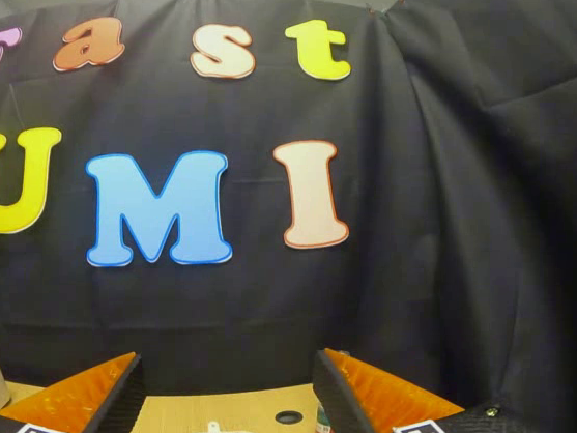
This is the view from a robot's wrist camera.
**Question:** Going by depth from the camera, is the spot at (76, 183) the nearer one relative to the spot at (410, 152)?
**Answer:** yes

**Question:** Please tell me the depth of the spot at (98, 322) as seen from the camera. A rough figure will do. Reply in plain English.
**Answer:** 0.67 metres.

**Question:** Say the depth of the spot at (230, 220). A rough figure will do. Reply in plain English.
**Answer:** 0.79 metres, roughly.

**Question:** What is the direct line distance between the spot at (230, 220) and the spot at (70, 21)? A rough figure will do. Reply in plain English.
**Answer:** That's roughly 0.92 metres.

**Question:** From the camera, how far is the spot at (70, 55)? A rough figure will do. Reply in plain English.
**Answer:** 0.73 metres, roughly.

